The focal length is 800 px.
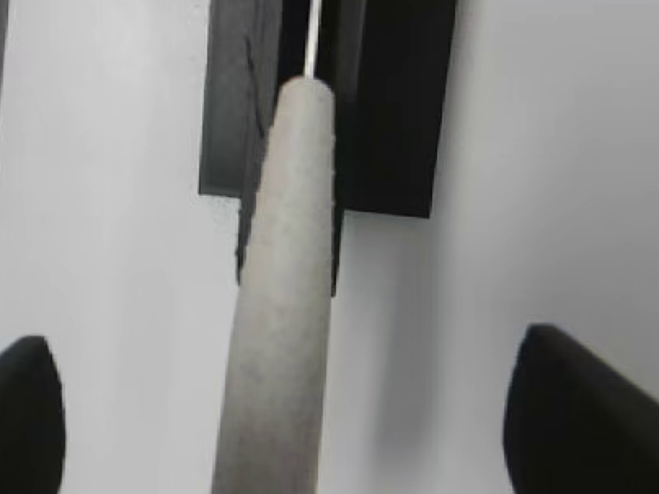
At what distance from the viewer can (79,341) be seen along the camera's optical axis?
11.30 inches

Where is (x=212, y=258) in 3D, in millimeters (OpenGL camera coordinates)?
(-41, -4, -279)

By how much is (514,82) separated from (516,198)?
0.125 ft

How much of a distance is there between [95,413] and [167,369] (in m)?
0.032

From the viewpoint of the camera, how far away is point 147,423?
0.963 feet

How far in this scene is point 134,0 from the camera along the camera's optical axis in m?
0.260

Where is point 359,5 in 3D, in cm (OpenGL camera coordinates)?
(0.5, 4.2, -14.0)

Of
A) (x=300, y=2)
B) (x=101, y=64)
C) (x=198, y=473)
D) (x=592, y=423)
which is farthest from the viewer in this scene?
(x=198, y=473)

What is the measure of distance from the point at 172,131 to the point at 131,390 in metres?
0.096

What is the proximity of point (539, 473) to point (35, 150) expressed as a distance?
0.216m

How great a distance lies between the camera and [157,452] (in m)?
0.296

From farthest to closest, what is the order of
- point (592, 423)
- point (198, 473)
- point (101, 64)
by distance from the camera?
point (198, 473) → point (101, 64) → point (592, 423)

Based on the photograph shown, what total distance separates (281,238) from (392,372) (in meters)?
0.164

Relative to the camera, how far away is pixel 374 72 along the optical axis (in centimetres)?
25.8

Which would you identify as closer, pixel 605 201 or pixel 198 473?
pixel 605 201

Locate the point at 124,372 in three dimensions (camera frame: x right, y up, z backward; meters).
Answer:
(-0.074, -0.046, -0.289)

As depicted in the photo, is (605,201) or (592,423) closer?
(592,423)

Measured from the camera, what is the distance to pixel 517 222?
0.273 metres

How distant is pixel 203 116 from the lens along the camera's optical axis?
264mm

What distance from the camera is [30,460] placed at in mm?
106

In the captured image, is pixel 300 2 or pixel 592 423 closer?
pixel 592 423

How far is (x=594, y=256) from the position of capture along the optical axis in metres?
0.274

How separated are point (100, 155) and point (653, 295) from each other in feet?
0.635
